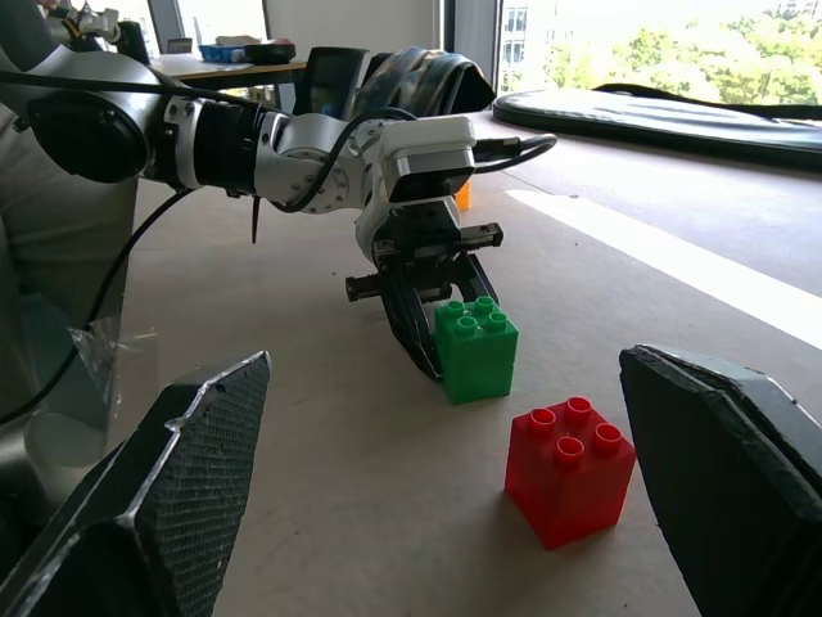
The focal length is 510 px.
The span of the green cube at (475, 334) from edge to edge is 3.6 cm.
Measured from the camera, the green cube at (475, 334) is 22.9 cm away.
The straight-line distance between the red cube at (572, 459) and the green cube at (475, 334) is 7.9 cm.
